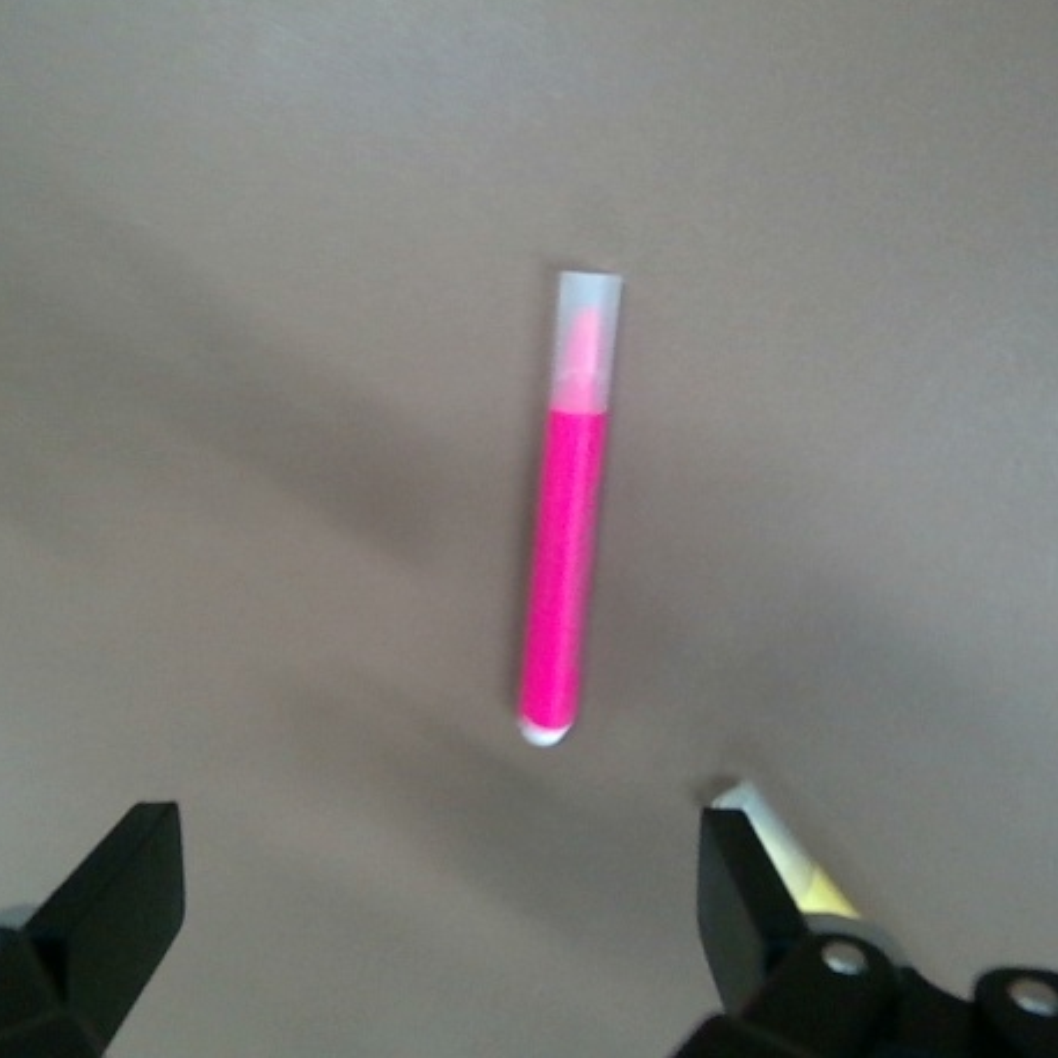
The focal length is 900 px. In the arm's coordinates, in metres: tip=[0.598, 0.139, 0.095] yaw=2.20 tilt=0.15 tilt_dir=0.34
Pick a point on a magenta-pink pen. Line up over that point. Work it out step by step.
Magenta-pink pen: pixel (589, 295)
Where the gripper would land: (484, 621)
Error right in the picture ≈ 0.029 m
Error up in the picture ≈ 0.093 m
Picture right, in the arm's axes = (cos(yaw), sin(yaw)) = (cos(2.20), sin(2.20)) = (-0.589, 0.808)
Picture up, in the arm's axes = (-sin(yaw), cos(yaw)) = (-0.808, -0.589)
Move = error right × picture right + error up × picture up = 0.029 × (-0.589, 0.808) + 0.093 × (-0.808, -0.589) = (-0.092, -0.031) m
New position = tip + move = (0.598, 0.139) + (-0.092, -0.031) = (0.506, 0.108) m
Distance to move = √((-0.092)² + (-0.031)²) = 0.097 m
Lined up to begin with (within 0.02 m)? 0.097 ≥ 0.02, so no
